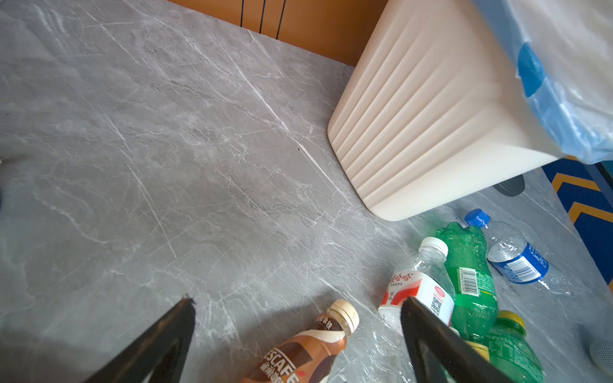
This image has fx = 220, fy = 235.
(1) Which would a vertical shutter slit moving right-to-left across the frame expose last, the lime-green bottle located at (514, 358) or the brown coffee bottle located at (301, 361)?
Solution: the brown coffee bottle
(2) Suppose a robot must pull the lime-green bottle located at (514, 358), not push it, so it ends up further off-centre in the image. Which side of the lime-green bottle located at (514, 358) should the gripper hold, right or left?
Solution: right
